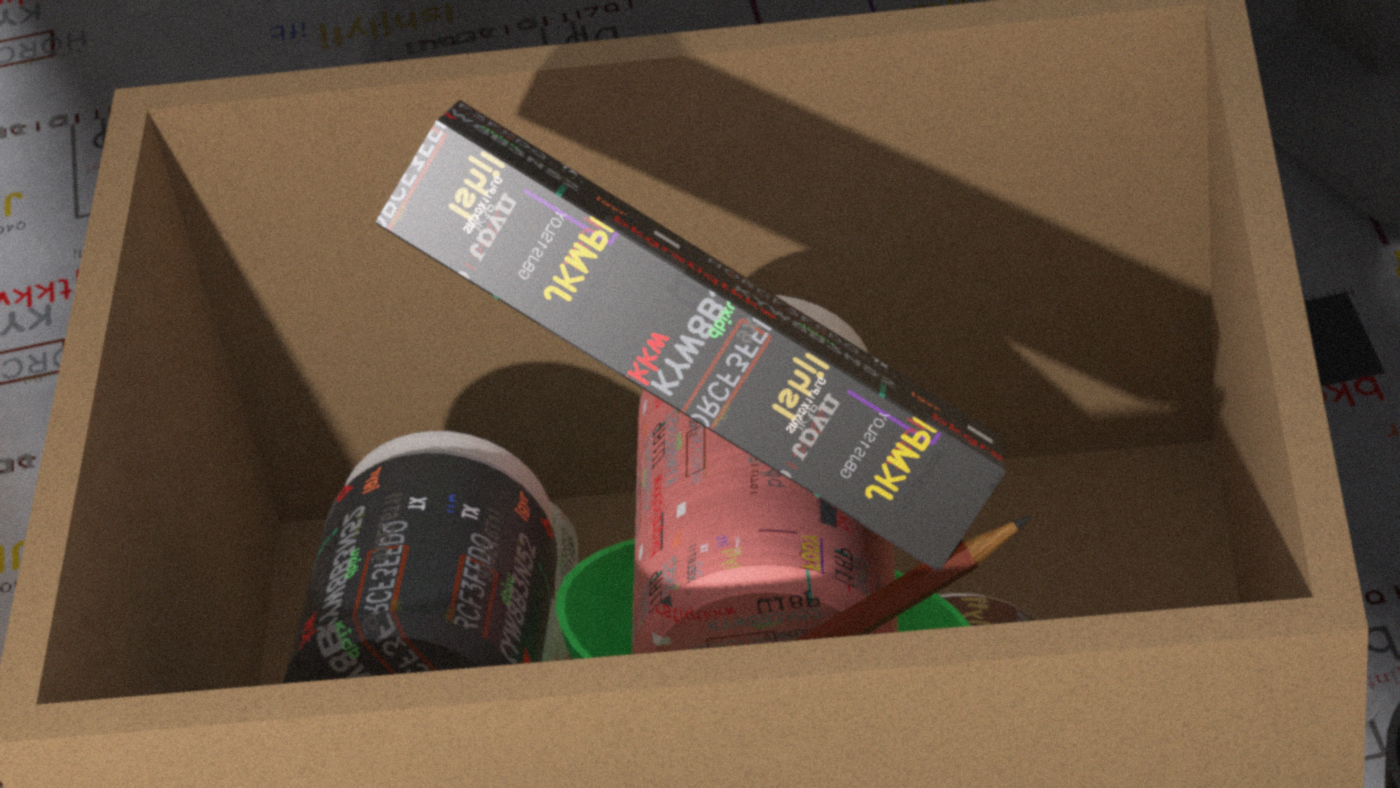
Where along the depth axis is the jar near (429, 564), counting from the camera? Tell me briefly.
I'd estimate 105.2 centimeters.
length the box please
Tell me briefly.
I'd guess 20.5 centimeters.
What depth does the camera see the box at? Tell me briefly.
Estimated at 99.4 centimeters.
